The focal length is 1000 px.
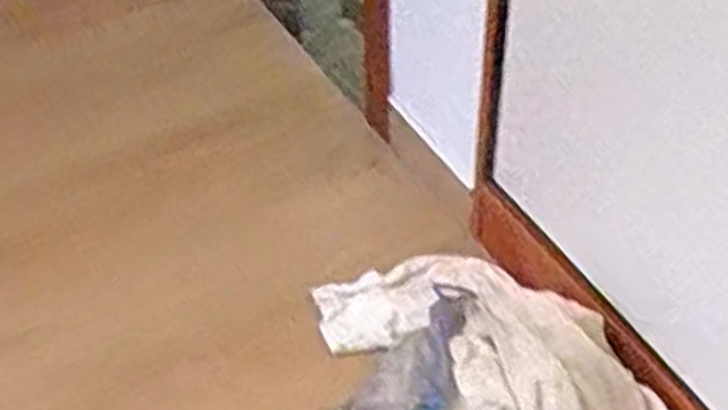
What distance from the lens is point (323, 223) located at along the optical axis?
161.2 centimetres

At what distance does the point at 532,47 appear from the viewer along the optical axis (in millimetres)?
1222

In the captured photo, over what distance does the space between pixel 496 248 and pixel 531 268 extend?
0.342 feet

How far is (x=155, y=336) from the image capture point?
1484 millimetres

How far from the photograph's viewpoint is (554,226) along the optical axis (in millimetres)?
1355

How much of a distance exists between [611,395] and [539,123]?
35.6cm

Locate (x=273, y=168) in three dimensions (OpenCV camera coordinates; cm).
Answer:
(-15.6, -6.2, 171.5)

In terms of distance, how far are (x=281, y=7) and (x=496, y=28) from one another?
1287 mm

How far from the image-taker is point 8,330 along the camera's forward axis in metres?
1.452

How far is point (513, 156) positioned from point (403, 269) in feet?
0.783

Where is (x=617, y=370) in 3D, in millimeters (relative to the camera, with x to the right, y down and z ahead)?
(291, 192, 1181)

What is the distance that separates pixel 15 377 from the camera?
139.8 centimetres

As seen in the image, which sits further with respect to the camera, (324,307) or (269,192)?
(269,192)

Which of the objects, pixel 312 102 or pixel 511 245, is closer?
pixel 511 245

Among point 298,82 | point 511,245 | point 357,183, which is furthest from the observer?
point 298,82

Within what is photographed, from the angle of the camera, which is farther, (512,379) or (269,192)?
(269,192)

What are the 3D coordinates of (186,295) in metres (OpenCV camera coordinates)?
(-0.281, 0.142, 1.557)

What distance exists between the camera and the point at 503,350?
1166mm

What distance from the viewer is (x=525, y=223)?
143.1cm

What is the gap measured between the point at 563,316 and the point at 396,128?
0.611m

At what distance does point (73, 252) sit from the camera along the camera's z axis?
1.681 metres

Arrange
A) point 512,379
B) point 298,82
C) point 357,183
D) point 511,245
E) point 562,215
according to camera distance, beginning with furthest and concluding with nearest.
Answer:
1. point 298,82
2. point 357,183
3. point 511,245
4. point 562,215
5. point 512,379

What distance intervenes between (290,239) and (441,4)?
0.440m
